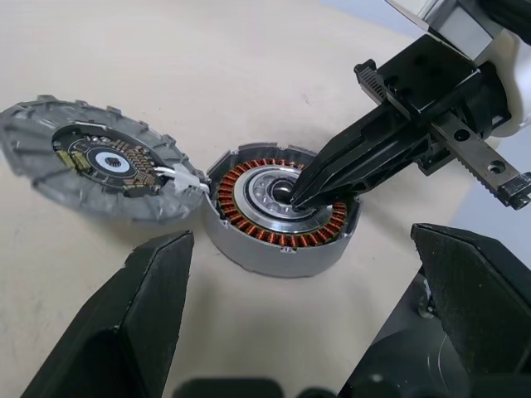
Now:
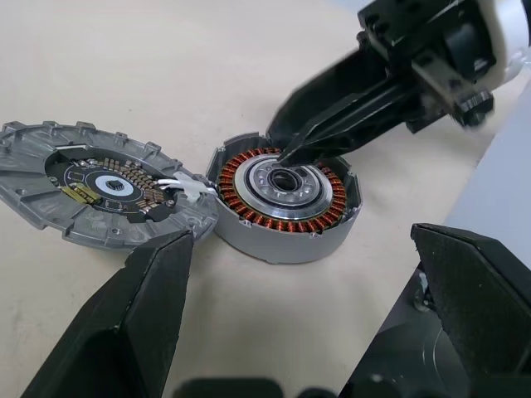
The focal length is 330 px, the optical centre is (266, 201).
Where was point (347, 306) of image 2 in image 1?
[346, 311]
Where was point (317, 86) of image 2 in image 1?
moved
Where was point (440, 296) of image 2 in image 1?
on the gripper
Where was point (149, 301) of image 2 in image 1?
on the gripper
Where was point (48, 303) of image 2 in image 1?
[66, 294]
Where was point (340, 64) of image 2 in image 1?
moved
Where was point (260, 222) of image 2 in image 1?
moved
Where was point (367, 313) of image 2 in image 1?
[365, 318]
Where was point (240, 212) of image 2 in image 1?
moved
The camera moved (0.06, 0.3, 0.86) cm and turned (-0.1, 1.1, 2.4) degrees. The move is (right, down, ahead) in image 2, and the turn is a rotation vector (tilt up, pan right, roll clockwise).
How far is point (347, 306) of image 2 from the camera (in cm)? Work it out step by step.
Same point in image 1: (346, 311)
Lens distortion: small
With the camera's turn undone = (346, 311) rotated by (0.1, -1.1, -2.4) degrees = (344, 307)
Disparity in x = 344 - 347 = -3 px, too small to triangulate
Depth by eye ≈ 16.9 cm
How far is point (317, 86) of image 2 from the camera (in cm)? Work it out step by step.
Same point in image 1: it moved, so can't triangulate
Depth by eye ≈ 17.2 cm
